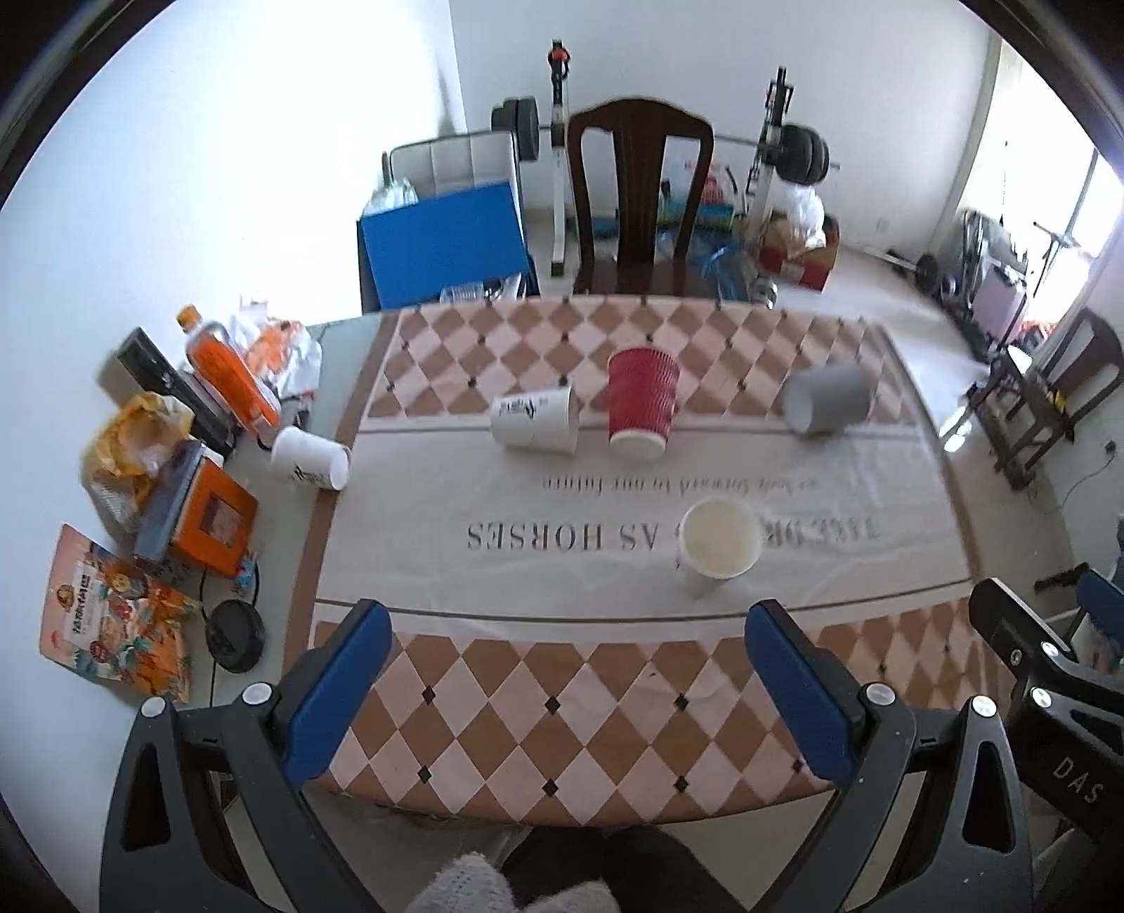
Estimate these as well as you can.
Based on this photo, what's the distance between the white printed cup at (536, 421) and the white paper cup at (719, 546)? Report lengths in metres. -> Around 0.227 metres, point to point.
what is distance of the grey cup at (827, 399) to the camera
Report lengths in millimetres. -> Roughly 446 millimetres.
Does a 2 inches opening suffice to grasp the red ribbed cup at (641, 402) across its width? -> No.
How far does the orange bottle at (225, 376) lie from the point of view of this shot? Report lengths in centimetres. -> The orange bottle at (225, 376) sits about 42.8 centimetres away.
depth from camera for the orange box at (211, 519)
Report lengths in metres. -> Its depth is about 0.387 metres.
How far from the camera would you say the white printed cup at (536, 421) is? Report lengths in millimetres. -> 457 millimetres, roughly.
